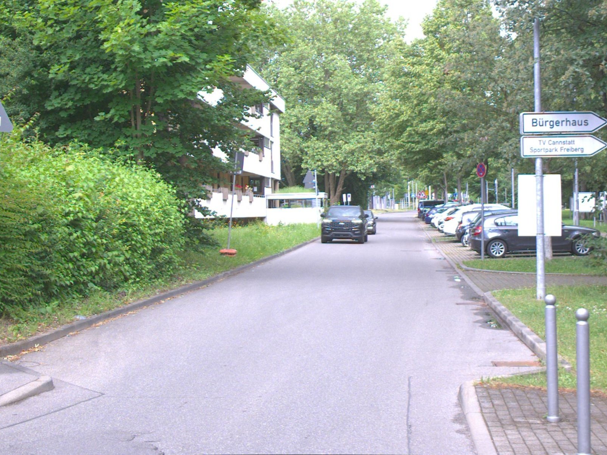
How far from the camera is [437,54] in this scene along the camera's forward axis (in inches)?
2359

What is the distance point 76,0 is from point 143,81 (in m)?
2.20

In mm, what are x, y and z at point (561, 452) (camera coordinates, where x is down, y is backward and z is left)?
(1459, -8510, -1684)

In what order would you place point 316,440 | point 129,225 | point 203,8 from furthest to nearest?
1. point 203,8
2. point 129,225
3. point 316,440

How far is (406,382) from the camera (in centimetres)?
1229

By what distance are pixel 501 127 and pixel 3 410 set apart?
2601cm

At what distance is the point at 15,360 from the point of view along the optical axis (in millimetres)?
13590

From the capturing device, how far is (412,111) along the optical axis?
60169mm

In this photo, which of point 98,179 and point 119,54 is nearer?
point 98,179

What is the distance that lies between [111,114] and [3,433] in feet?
67.6

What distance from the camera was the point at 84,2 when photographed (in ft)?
89.0

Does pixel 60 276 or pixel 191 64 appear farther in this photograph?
pixel 191 64

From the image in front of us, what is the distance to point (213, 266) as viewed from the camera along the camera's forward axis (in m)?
31.6

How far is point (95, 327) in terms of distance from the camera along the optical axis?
1716 cm

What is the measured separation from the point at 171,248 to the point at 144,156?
4.52 m

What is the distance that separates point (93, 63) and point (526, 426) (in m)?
20.3

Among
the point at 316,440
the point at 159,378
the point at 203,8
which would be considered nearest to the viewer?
the point at 316,440

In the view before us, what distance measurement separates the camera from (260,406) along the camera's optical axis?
1066 cm

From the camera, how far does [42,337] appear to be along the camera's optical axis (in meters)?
15.1

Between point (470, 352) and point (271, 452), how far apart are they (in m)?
6.68

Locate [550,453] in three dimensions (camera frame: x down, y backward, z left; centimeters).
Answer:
(146, -846, -160)

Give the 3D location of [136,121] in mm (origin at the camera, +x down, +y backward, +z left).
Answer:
(-2245, -27811, 3580)

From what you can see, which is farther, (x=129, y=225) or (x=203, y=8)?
(x=203, y=8)
